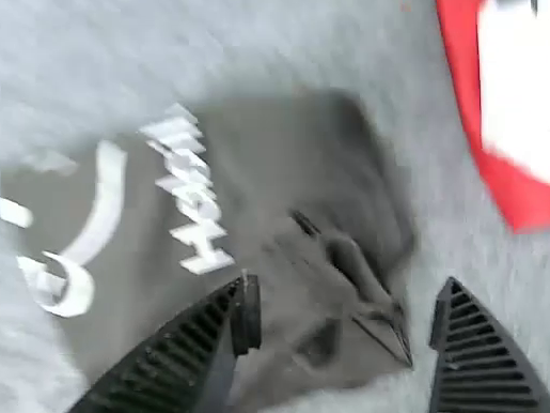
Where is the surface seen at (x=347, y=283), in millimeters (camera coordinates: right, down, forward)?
(37, 38, 243)

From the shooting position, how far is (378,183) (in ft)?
0.781

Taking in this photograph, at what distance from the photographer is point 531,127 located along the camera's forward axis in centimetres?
21.0

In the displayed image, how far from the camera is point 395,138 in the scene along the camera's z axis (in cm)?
23.5

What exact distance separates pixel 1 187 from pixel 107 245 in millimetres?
52

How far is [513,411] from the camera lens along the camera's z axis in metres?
0.083

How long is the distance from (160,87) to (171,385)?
0.527 ft

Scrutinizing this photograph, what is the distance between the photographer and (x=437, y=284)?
0.819 feet

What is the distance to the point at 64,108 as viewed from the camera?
0.218 meters

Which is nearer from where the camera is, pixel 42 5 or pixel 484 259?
pixel 42 5

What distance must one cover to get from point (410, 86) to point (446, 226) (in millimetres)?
72

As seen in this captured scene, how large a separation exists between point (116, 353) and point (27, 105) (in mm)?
122

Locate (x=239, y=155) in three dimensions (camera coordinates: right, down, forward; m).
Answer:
(-0.017, -0.024, 0.229)

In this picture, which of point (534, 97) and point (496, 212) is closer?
point (534, 97)

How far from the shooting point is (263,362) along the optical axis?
245 millimetres

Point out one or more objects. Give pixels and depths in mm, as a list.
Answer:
- dark shirt (271, 174): 232 mm

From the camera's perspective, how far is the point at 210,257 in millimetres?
235

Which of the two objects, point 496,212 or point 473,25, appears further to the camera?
point 496,212
